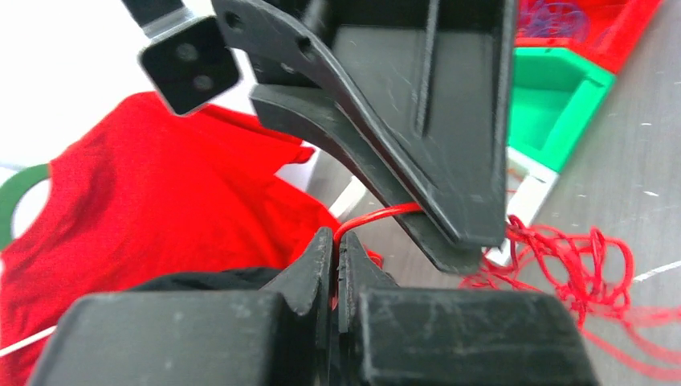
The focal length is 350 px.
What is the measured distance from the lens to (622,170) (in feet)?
1.20

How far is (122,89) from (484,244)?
662mm

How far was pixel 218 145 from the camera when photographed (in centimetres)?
52.1

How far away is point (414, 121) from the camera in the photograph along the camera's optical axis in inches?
3.94

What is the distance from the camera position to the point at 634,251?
0.34 m

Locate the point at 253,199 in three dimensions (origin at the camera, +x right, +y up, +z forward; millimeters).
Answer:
(-143, -8, 574)

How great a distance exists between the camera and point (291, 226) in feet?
2.03

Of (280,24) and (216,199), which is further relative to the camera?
(216,199)

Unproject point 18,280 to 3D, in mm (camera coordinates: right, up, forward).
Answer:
(-345, -91, 369)

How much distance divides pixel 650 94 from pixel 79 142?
664 mm

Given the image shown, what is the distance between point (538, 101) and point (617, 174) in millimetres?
141

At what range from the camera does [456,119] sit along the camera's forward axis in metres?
0.10

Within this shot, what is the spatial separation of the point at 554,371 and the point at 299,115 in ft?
0.42

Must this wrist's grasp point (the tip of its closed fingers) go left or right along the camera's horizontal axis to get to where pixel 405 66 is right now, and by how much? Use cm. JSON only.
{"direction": "right", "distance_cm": 2.3}

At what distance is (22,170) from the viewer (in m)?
0.39

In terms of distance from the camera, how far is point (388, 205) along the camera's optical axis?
0.12 metres

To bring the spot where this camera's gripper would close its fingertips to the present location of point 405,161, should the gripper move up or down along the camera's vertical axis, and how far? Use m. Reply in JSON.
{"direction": "up", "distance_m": 0.027}

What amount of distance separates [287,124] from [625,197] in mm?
378

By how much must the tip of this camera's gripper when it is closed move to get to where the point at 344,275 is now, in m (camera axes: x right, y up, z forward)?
(0.004, -0.004, -0.054)

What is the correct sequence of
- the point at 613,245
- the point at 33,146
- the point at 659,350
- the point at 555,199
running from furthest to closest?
the point at 33,146 > the point at 555,199 > the point at 613,245 > the point at 659,350

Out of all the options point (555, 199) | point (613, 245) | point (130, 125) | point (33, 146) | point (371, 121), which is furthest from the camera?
point (33, 146)

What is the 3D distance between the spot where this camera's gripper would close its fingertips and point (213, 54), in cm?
10.3

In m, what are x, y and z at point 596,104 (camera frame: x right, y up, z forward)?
(0.279, 0.098, 0.374)

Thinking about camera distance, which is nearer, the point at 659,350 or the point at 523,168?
the point at 659,350

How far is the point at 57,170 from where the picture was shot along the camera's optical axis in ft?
1.34

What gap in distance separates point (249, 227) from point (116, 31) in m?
0.40
